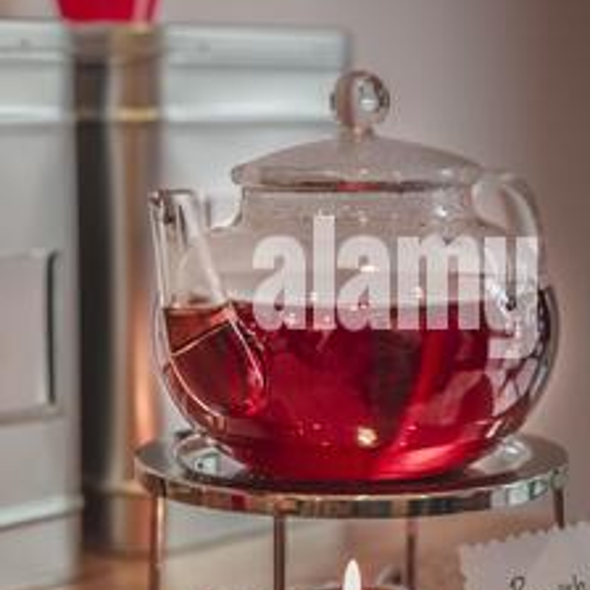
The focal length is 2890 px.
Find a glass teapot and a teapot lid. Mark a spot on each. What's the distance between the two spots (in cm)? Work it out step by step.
Glass teapot: at (356, 304), depth ≈ 88.9 cm
Teapot lid: at (356, 151), depth ≈ 92.1 cm
Gap in the image plane ≈ 4.9 cm
Depth gap = 92.1 - 88.9 = 3.2 cm
Distance = √(gap in the image plane² + depth gap²) = √(4.9² + 3.2²) = 5.9 cm
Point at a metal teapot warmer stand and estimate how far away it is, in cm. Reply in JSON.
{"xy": [333, 501], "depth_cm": 87.3}
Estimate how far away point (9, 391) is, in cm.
105.0
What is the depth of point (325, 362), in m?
0.874
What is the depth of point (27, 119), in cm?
104.0
